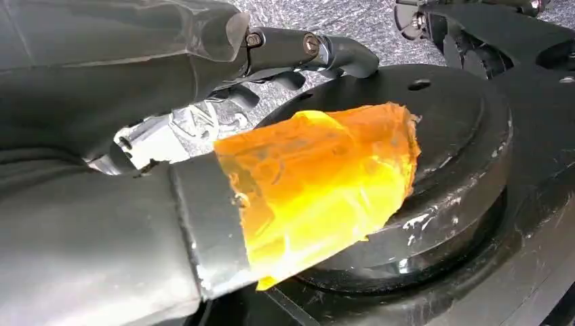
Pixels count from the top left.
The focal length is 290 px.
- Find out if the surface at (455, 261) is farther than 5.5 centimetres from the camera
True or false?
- True.
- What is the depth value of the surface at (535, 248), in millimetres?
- The camera is 99 millimetres from the surface at (535, 248).
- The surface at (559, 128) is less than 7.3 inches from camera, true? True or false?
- True.
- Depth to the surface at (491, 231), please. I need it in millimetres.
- 93 millimetres or so.
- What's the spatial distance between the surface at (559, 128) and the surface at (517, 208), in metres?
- Somewhere around 0.051 metres.
